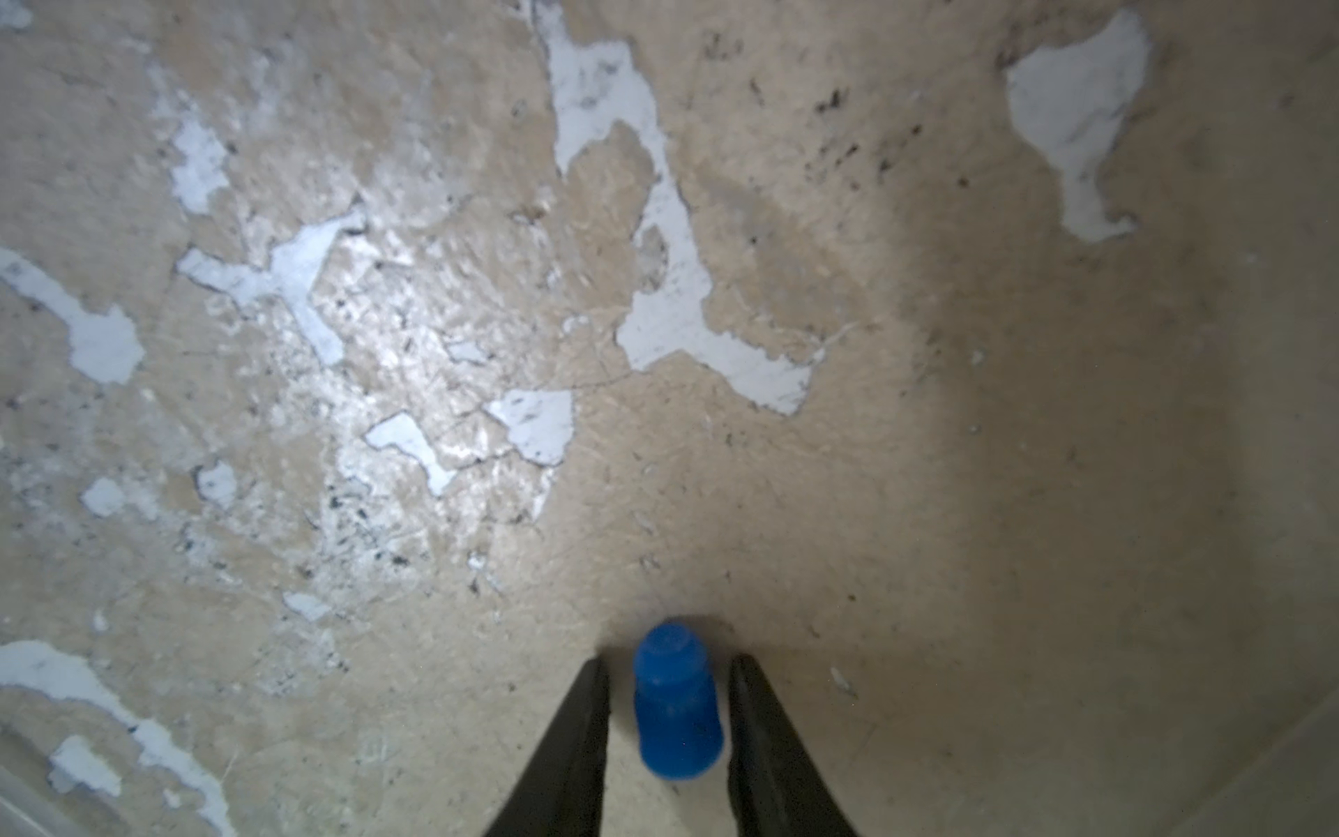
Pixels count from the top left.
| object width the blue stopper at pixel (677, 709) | 15 millimetres |
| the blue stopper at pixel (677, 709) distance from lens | 82 millimetres |
